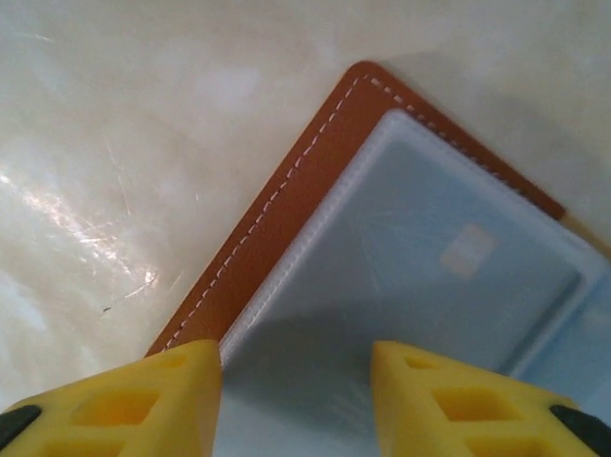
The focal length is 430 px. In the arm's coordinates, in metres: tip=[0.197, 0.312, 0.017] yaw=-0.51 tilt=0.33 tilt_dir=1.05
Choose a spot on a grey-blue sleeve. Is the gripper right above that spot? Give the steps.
Grey-blue sleeve: pixel (425, 261)
Spot straight below the gripper: (297, 358)
Offset right in the picture ≈ 0.027 m
Offset up in the picture ≈ 0.022 m
Picture right, in the arm's axes = (cos(yaw), sin(yaw)) = (cos(-0.51), sin(-0.51)) = (0.873, -0.488)
Picture up, in the arm's axes = (-sin(yaw), cos(yaw)) = (0.488, 0.873)
Move = offset right × picture right + offset up × picture up = 0.027 × (0.873, -0.488) + 0.022 × (0.488, 0.873) = (0.034, 0.006) m
Goal = tip + move = (0.197, 0.312) + (0.034, 0.006) = (0.231, 0.318) m
Length of the move = √(0.034² + 0.006²) = 0.035 m
Lined up (within 0.02 m)? 0.035 ≥ 0.02, so no
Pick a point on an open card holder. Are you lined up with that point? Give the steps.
Open card holder: pixel (272, 218)
Spot straight below the gripper: (297, 358)
Offset right in the picture ≈ -0.005 m
Offset up in the picture ≈ 0.030 m
Picture right, in the arm's axes = (cos(yaw), sin(yaw)) = (cos(-0.51), sin(-0.51)) = (0.873, -0.488)
Picture up, in the arm's axes = (-sin(yaw), cos(yaw)) = (0.488, 0.873)
Move = offset right × picture right + offset up × picture up = -0.005 × (0.873, -0.488) + 0.030 × (0.488, 0.873) = (0.010, 0.029) m
Goal = tip + move = (0.197, 0.312) + (0.010, 0.029) = (0.207, 0.341) m
Length of the move = √(0.010² + 0.029²) = 0.031 m
Lined up (within 0.02 m)? 0.031 ≥ 0.02, so no
